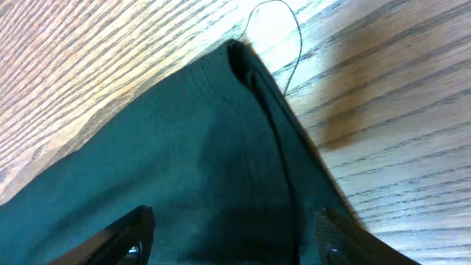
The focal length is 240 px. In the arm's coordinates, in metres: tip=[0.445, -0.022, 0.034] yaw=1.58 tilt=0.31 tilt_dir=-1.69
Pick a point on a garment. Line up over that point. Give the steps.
Garment: pixel (202, 154)
Where the gripper would land: (253, 175)
Offset right in the image ≈ -0.029 m
Offset up in the image ≈ 0.006 m
Image right, in the arm's axes = (cos(yaw), sin(yaw)) = (cos(1.58), sin(1.58)) = (-0.009, 1.000)
Image up, in the arm's axes = (-sin(yaw), cos(yaw)) = (-1.000, -0.009)
Move = offset right · image right + offset up · image up = -0.029 · (-0.009, 1.000) + 0.006 · (-1.000, -0.009) = (-0.006, -0.029) m
New position = tip + move = (0.445, -0.022) + (-0.006, -0.029) = (0.439, -0.051) m
Length of the move = √((-0.006)² + (-0.029)²) = 0.030 m
Lined up before moving (within 0.02 m)? 0.030 ≥ 0.02, so no
